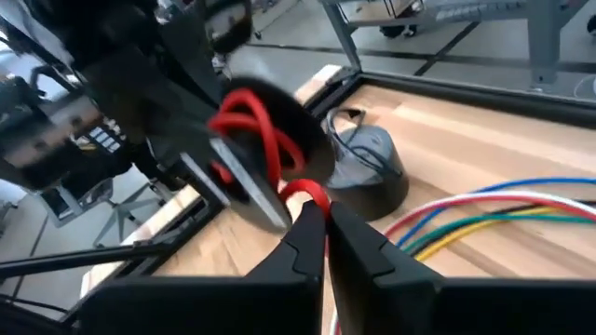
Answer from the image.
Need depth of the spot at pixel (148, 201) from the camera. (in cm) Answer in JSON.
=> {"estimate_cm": 243.3}
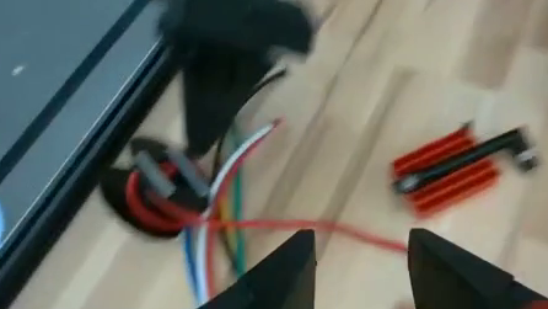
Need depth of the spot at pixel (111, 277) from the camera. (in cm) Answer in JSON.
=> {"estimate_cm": 30.4}
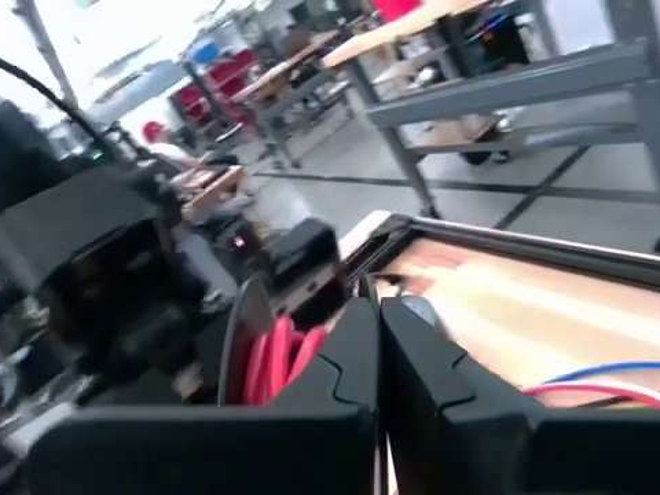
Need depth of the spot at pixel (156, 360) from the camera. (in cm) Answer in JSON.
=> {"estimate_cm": 17.1}
